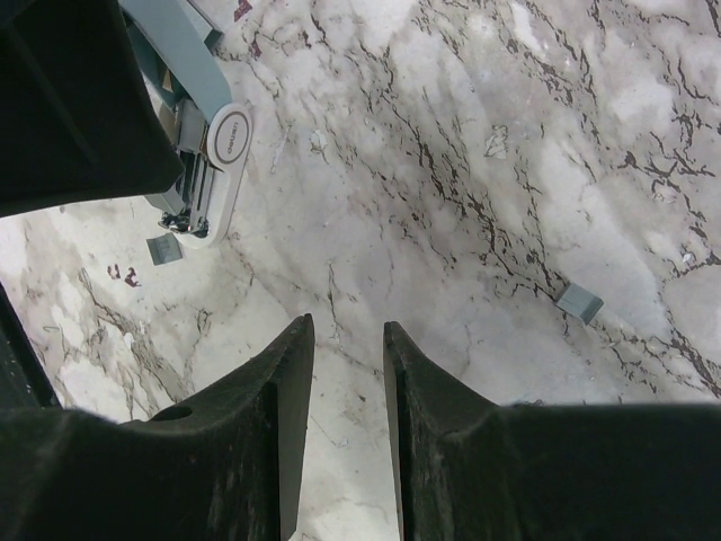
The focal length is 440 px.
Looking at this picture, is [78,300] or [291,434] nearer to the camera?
[291,434]

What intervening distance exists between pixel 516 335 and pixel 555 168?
62mm

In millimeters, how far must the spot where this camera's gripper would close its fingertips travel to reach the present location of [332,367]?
51

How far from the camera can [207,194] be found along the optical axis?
7.37 inches

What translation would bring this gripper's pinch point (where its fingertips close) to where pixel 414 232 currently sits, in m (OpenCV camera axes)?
(0.025, -0.035, 0.023)

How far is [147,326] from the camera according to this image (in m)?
0.224

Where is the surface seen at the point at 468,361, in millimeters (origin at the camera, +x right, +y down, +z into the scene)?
(41, 35, 174)

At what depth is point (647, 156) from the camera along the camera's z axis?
14.2cm

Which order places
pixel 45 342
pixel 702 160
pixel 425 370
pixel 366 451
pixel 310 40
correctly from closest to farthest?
pixel 425 370
pixel 702 160
pixel 310 40
pixel 366 451
pixel 45 342

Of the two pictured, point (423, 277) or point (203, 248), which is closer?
point (423, 277)

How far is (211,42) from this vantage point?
0.180m

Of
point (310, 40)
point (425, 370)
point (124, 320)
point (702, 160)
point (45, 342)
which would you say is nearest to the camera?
point (425, 370)

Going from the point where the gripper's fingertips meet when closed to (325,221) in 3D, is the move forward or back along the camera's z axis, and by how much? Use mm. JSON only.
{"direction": "forward", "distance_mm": 33}

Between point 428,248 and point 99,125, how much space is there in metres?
0.114

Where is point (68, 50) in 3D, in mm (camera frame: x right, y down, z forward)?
(-67, -51, 99)

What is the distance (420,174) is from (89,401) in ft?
0.739

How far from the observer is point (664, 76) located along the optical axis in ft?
0.449

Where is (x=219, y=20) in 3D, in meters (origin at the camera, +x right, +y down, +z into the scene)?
(-0.060, -0.105, 0.181)

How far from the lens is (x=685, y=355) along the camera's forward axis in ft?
0.490

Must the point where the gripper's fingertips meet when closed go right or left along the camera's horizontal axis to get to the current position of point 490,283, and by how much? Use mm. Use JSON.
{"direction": "right", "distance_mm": 53}

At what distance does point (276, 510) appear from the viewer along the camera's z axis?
3.72 inches

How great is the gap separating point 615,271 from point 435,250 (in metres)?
0.063

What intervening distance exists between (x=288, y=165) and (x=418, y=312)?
8.1 centimetres

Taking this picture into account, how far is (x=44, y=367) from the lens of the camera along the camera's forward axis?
0.256 m

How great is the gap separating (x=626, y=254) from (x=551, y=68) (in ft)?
0.222

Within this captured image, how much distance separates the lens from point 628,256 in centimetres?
14.9
